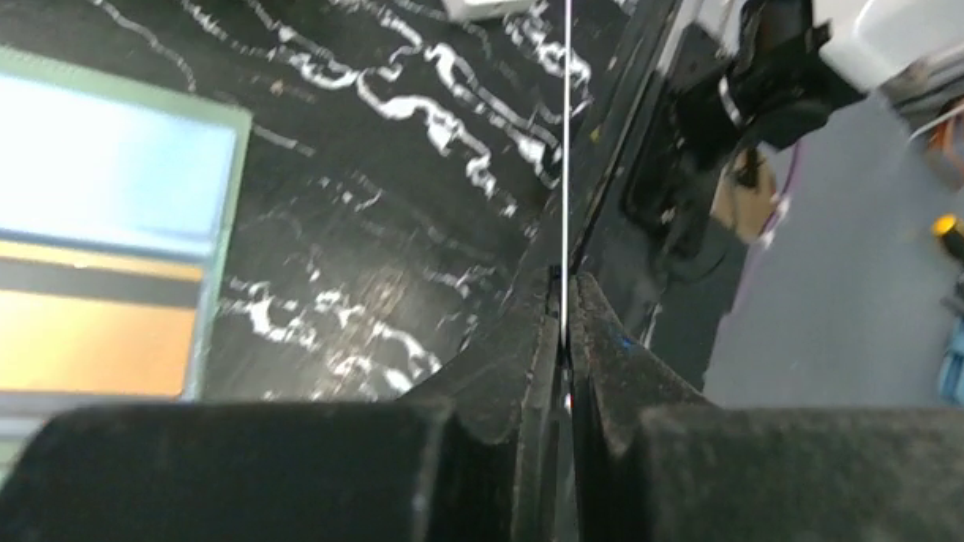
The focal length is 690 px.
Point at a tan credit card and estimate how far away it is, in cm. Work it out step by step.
Location: (43, 318)
Edges: (52, 392), (62, 249)
Size in pixels = sqrt((62 - 52)**2 + (392 - 249)**2) = 143 px
Real size ~ 5.4 cm
Distance = focal length * real size / size in pixels = 690 * 5.4 / 143 = 26.1 cm
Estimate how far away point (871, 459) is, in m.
0.032
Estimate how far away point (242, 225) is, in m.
0.318
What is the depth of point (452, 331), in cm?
36.4
